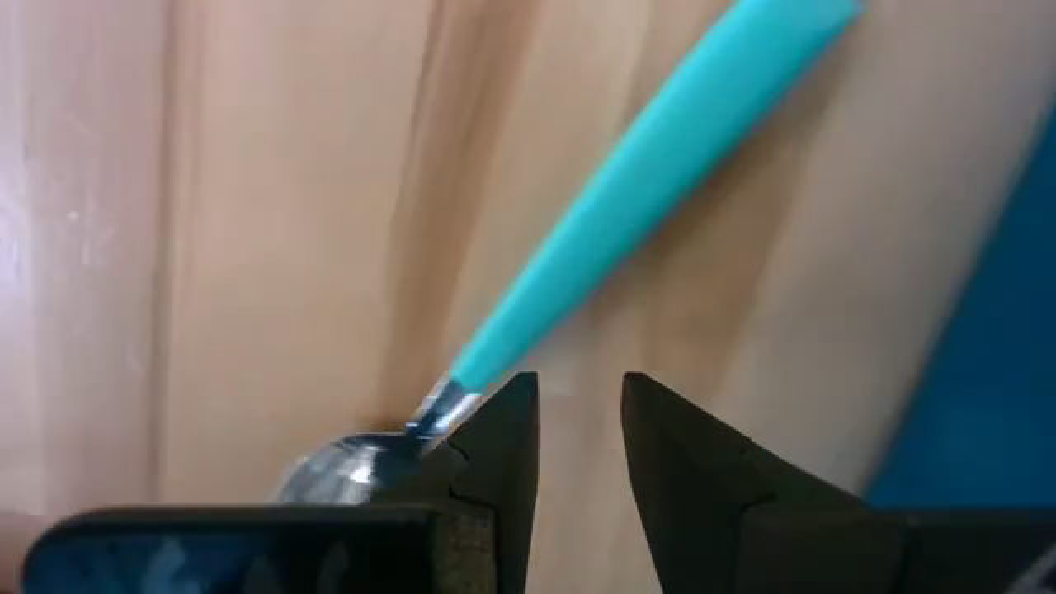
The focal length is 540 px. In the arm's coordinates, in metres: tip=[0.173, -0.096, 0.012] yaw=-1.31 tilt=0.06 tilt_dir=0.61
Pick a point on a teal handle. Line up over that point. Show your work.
Teal handle: at (768, 38)
Where the gripper would land: (575, 347)
Error right in the picture: about 0.035 m
Error up in the picture: about 0.067 m
Picture right, in the arm's axes = (cos(yaw), sin(yaw)) = (cos(-1.31), sin(-1.31)) = (0.258, -0.966)
Picture up, in the arm's axes = (-sin(yaw), cos(yaw)) = (0.966, 0.258)
Move = error right * picture right + error up * picture up = 0.035 * (0.258, -0.966) + 0.067 * (0.966, 0.258) = (0.074, -0.017) m
New position = tip + move = (0.173, -0.096) + (0.074, -0.017) = (0.247, -0.113) m
Distance to move = sqrt(0.074^2 + (-0.017)^2) = 0.076 m
Lined up before moving (within 0.02 m)? 0.076 >= 0.02, so no
